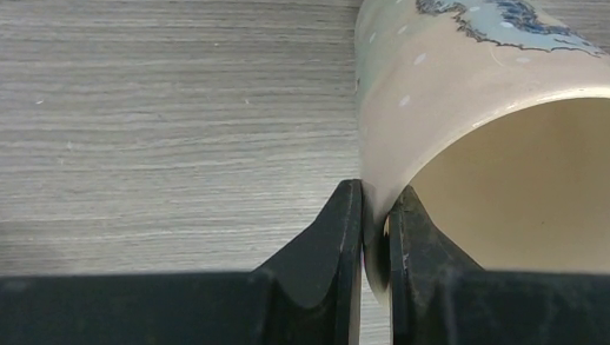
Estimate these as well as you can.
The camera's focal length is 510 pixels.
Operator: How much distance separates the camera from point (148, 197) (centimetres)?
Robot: Close to 26.8 cm.
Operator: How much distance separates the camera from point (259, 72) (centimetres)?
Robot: Close to 24.9 cm.
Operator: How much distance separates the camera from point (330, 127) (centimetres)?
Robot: Close to 26.0 cm.
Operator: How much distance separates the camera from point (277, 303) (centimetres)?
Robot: Close to 4.3 cm.
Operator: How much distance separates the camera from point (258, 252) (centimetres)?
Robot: Close to 28.2 cm.
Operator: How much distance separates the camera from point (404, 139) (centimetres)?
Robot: Close to 11.9 cm.
